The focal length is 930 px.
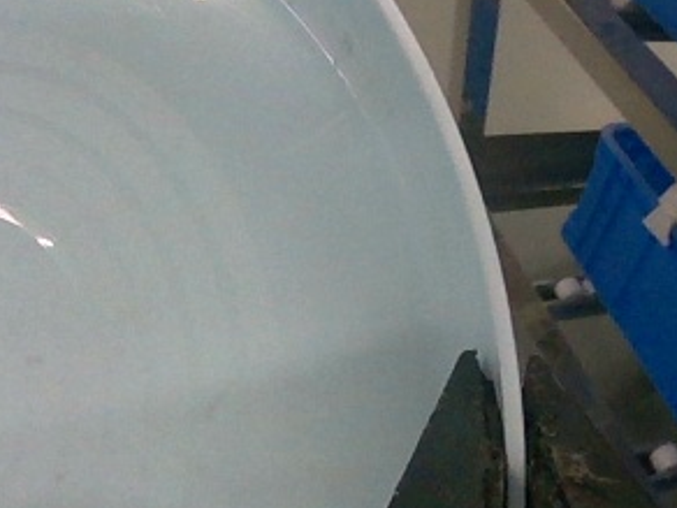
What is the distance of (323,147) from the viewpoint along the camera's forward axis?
11.4 cm

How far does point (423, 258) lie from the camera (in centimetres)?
10.0

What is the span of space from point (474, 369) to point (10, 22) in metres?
0.090

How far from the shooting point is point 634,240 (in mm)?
992

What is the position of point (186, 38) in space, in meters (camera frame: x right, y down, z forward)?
(-0.020, -0.029, 0.123)

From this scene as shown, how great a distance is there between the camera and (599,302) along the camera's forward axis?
1.097 metres

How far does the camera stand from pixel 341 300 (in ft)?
0.377

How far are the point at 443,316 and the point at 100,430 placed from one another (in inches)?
2.22

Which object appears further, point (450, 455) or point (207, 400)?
point (207, 400)

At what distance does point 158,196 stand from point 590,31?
680 mm

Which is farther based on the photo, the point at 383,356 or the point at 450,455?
the point at 383,356

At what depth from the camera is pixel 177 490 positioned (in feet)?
0.413

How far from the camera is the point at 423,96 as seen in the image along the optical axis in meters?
0.087

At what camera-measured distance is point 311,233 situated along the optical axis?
0.382 ft

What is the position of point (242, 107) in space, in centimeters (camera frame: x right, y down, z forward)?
(-1.2, -1.9, 12.0)

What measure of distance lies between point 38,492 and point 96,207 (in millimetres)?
40

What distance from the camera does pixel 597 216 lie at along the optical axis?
105.5 cm

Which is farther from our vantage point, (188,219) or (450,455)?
(188,219)

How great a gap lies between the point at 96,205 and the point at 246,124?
27 mm

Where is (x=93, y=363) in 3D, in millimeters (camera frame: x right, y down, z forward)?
(-33, 15, 132)

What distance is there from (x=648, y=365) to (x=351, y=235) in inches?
37.85
